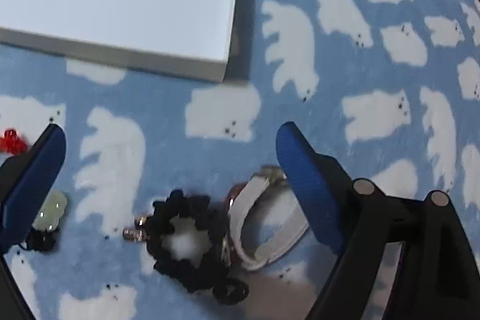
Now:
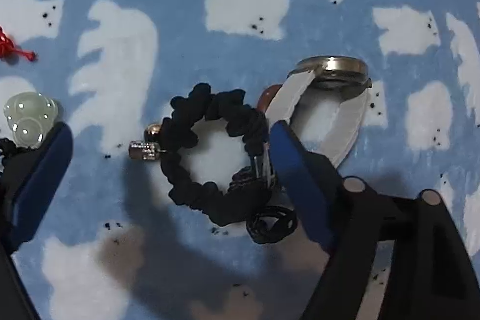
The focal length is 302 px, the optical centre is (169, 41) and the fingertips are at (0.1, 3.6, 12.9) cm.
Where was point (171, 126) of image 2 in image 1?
[154, 220]
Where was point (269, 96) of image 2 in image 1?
[235, 193]
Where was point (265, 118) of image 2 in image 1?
[226, 216]
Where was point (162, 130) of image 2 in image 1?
[147, 222]
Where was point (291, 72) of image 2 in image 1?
[254, 174]
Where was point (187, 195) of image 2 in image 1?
[167, 268]
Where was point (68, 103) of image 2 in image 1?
[74, 196]
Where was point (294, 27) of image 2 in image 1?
[263, 128]
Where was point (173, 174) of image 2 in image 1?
[157, 252]
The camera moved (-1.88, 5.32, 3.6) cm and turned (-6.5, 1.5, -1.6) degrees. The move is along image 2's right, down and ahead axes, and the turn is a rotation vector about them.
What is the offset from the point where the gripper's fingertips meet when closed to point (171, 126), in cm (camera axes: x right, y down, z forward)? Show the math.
Match in image 1: (154, 220)
Lens distortion: too large to triangulate
Depth by eye ≈ 14.3 cm
Right of the camera = (x - centre x) × depth / focal length = (171 - 169) × 14.3 / 302 = 0.1 cm
Down from the camera = (y - centre y) × depth / focal length = (126 - 41) × 14.3 / 302 = 4.0 cm
Offset = (right, down, depth) - fingertips = (0.1, 4.0, 14.3) - (0.1, 3.6, 12.9) = (0.0, 0.4, 1.4) cm
Between the fingers? maybe
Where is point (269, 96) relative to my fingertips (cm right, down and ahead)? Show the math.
Match in image 1: (235, 193)
Lens distortion: too large to triangulate
Depth by eye ≈ 16.2 cm
Right of the camera ≈ 5.7 cm
Down from the camera ≈ 3.1 cm
Offset = (right, down, depth) - fingertips = (5.7, 3.1, 16.2) - (0.1, 3.6, 12.9) = (5.6, -0.5, 3.3) cm
Between the fingers? no
